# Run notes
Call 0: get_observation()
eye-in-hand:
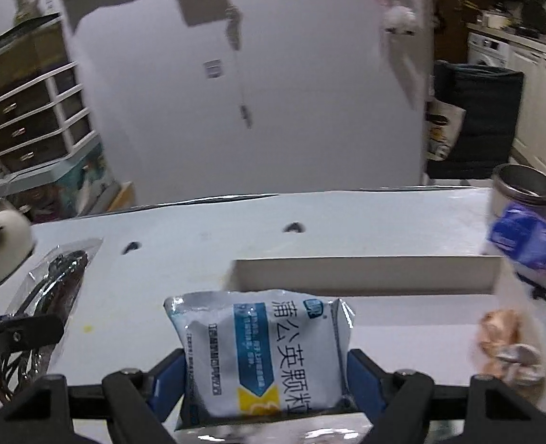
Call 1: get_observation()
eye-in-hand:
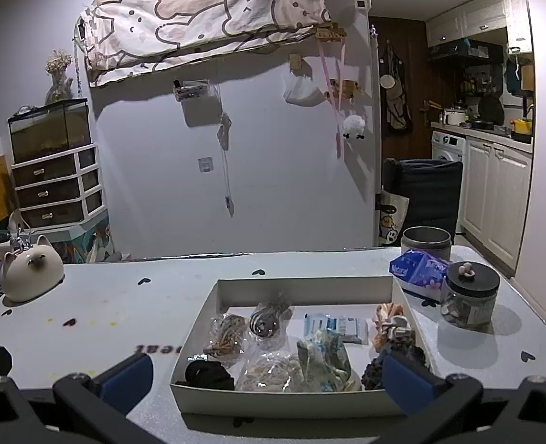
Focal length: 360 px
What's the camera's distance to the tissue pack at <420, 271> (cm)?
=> I'd say 61.5 cm.
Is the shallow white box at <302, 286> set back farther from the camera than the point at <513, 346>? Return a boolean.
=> True
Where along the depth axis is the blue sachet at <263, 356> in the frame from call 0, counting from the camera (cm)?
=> Somewhere near 12.7 cm.
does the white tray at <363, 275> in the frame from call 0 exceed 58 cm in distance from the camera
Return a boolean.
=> False
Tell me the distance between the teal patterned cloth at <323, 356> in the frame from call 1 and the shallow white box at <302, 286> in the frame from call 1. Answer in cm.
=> roughly 22.8 cm
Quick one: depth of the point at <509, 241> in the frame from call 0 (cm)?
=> Depth: 38.0 cm.
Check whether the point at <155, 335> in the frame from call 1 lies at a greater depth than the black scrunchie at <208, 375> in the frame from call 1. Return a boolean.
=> True
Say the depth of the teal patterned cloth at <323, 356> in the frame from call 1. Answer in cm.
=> Its depth is about 40.1 cm.
